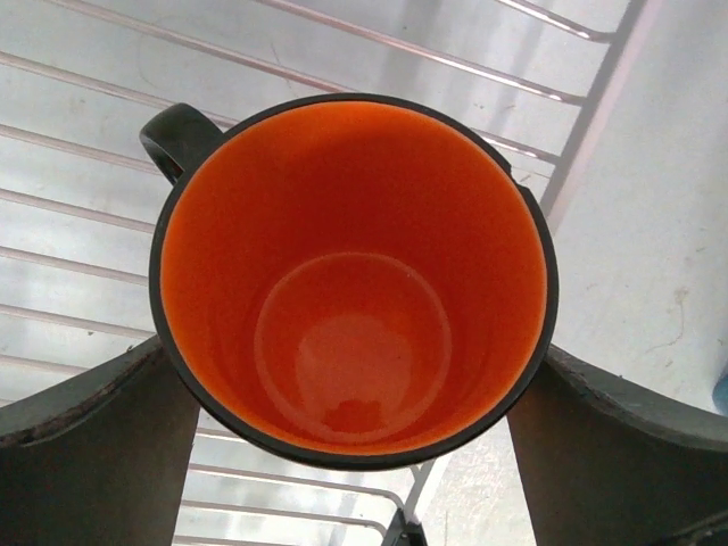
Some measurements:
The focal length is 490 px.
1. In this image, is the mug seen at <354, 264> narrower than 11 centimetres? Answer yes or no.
Yes.
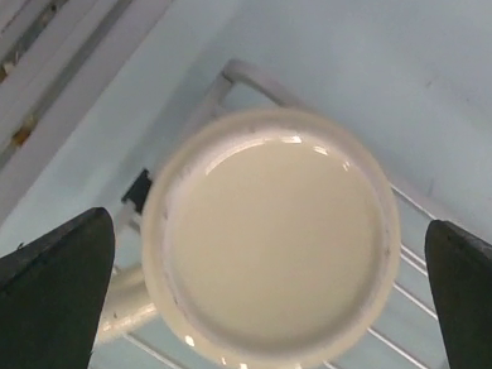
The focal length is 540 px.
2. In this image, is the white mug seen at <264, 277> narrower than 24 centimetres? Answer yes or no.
Yes.
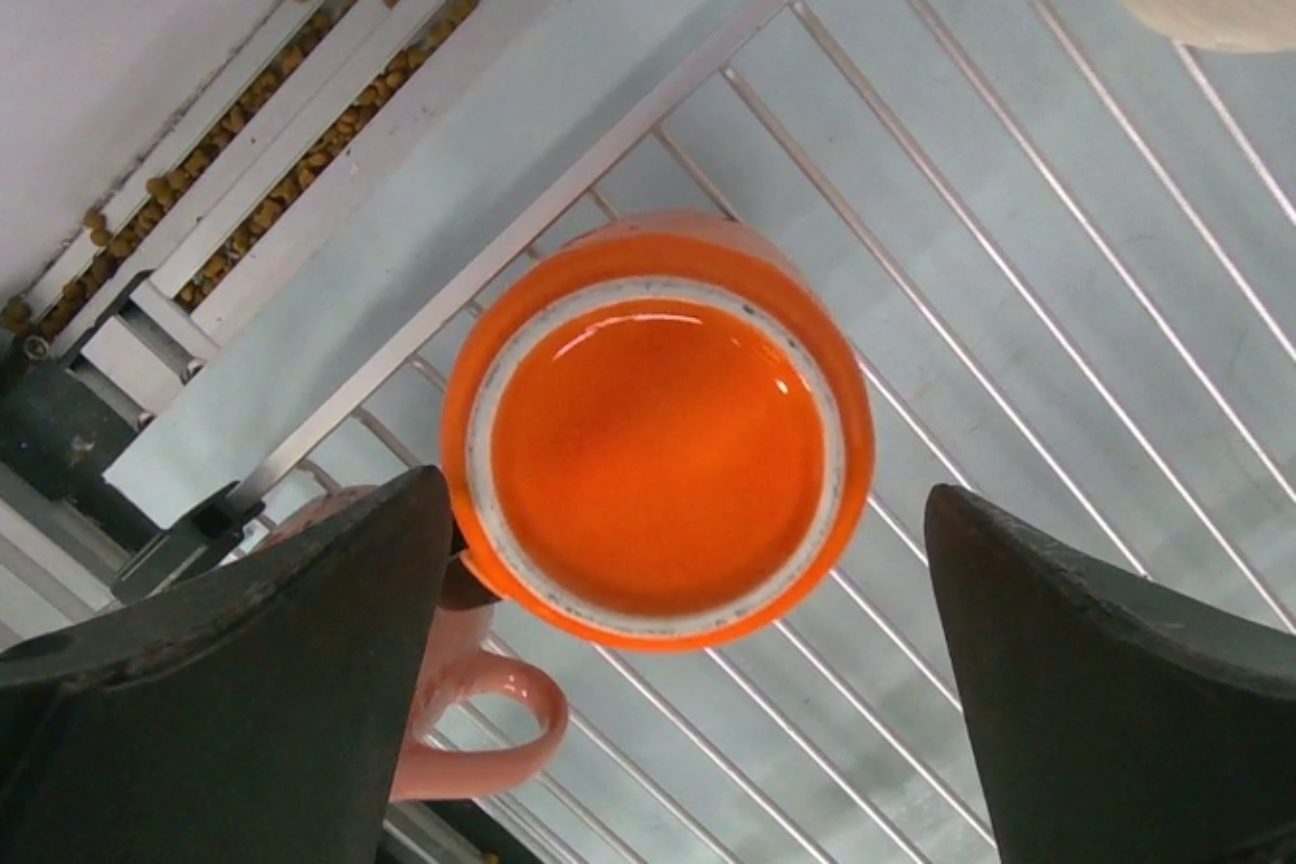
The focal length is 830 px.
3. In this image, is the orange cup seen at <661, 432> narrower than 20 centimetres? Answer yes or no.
Yes.
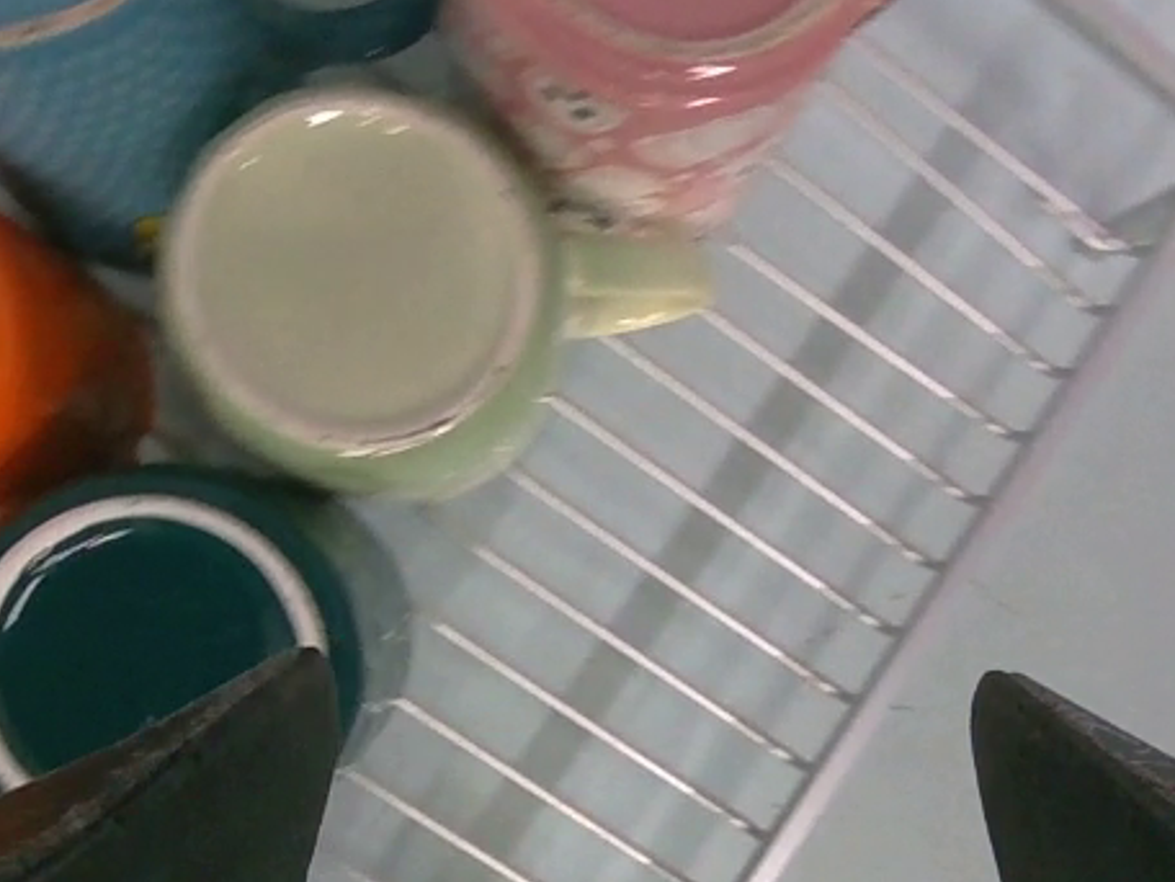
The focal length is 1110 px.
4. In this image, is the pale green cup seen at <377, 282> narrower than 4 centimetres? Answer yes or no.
No.
